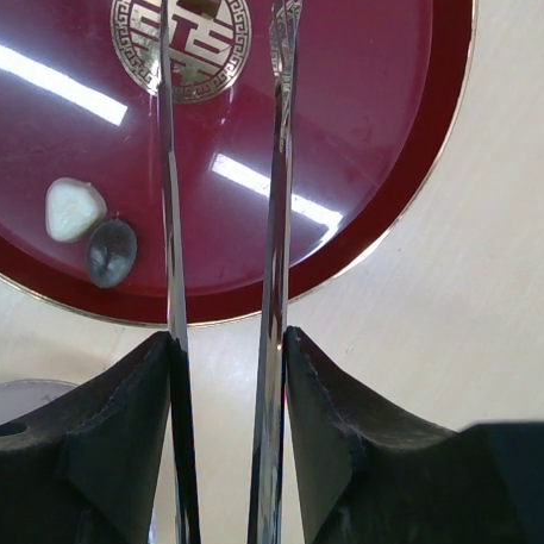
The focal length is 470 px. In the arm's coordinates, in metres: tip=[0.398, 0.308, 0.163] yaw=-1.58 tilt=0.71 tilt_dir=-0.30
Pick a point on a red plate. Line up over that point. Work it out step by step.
Red plate: at (0, 92)
Spot straight below the gripper: (185, 273)
Offset right in the image ≈ -0.085 m
Offset up in the image ≈ 0.095 m
Image right, in the arm's axes = (cos(yaw), sin(yaw)) = (cos(-1.58), sin(-1.58)) = (-0.009, -1.000)
Image up, in the arm's axes = (-sin(yaw), cos(yaw)) = (1.000, -0.009)
Move = offset right × image right + offset up × image up = -0.085 × (-0.009, -1.000) + 0.095 × (1.000, -0.009) = (0.096, 0.084) m
New position = tip + move = (0.398, 0.308) + (0.096, 0.084) = (0.494, 0.392) m
Distance to move = √(0.096² + 0.084²) = 0.128 m
Lined up already (within 0.02 m)? 0.128 ≥ 0.02, so no
